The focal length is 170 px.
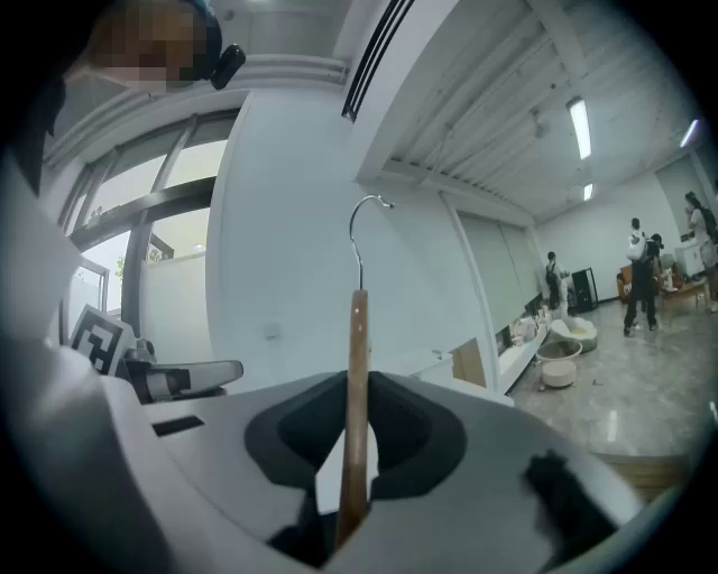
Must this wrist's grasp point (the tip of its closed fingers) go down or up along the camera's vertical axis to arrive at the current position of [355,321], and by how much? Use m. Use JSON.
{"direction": "up", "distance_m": 0.029}

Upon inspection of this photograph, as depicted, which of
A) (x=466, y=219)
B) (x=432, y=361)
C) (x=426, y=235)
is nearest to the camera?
(x=432, y=361)

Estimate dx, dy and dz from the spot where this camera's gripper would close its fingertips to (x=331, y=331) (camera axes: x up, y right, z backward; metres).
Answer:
(-0.224, -0.180, -0.924)

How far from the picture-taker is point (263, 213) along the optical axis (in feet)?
3.405

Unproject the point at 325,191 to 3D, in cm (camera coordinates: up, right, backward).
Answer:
(78.5, -28.9, -125.3)

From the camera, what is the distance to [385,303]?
1.201 m

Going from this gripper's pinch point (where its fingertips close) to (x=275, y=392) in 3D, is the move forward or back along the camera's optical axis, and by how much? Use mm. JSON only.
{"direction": "back", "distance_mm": 39}

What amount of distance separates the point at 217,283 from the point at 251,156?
3.738 ft

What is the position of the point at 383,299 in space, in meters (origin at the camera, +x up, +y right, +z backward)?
(-0.091, 0.157, -1.202)

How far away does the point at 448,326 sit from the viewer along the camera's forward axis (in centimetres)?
137.3

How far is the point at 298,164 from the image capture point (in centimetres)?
122.5

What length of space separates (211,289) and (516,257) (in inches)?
183.95

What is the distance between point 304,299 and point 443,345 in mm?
1170

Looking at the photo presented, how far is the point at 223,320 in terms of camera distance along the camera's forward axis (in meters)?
0.812

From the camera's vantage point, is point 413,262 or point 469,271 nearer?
point 413,262

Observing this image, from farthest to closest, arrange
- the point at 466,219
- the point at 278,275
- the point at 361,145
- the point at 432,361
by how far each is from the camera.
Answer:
the point at 466,219 → the point at 361,145 → the point at 278,275 → the point at 432,361

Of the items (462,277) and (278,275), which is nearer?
(278,275)

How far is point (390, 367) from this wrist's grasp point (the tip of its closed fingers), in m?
0.789

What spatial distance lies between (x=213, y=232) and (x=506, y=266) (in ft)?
12.965

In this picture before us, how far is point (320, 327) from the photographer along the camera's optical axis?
1013mm

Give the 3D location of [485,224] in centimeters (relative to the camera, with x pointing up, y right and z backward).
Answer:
(111.3, 220.2, -250.8)

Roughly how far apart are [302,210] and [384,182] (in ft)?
2.937

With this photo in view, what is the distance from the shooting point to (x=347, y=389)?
9.7cm

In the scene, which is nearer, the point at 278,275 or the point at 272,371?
the point at 272,371

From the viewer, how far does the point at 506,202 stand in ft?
8.394

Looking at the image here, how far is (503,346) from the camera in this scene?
2160 mm

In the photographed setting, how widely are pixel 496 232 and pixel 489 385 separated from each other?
2693 mm
